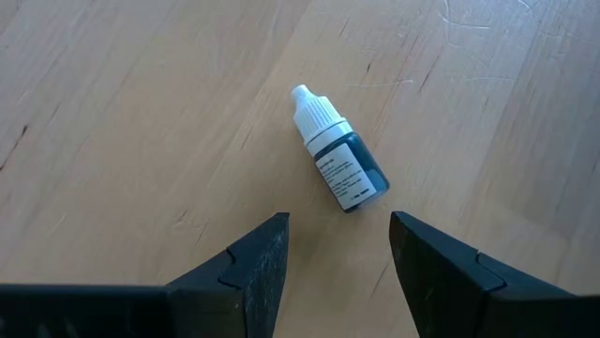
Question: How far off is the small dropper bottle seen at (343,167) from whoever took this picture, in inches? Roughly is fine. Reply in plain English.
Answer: From where the picture was taken, the small dropper bottle seen at (343,167) is about 4 inches away.

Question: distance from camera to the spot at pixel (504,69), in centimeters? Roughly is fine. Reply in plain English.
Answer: The z-distance from the camera to the spot at pixel (504,69) is 15 centimeters.

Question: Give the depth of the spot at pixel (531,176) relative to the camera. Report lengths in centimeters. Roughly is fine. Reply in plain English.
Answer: The spot at pixel (531,176) sits 14 centimeters from the camera.

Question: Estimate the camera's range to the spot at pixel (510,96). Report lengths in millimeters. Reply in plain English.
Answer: The distance between the lens and the spot at pixel (510,96) is 144 millimeters.

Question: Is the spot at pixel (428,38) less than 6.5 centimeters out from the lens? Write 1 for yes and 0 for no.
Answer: 0

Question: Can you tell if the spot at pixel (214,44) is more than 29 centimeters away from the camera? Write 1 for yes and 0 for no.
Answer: 0

